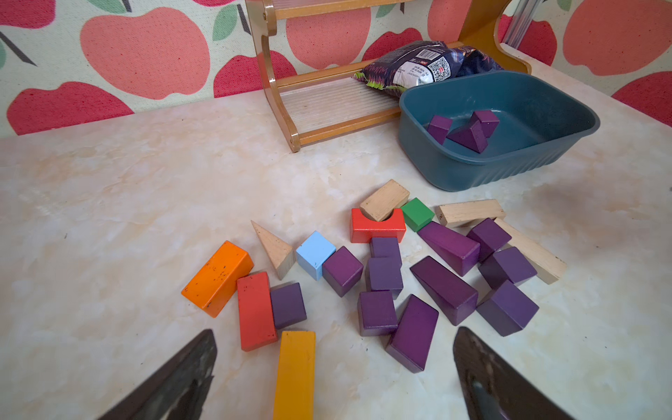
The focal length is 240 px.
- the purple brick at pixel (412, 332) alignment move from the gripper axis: right by 0.07 m, down by 0.10 m
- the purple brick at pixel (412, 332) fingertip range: 0.14 m
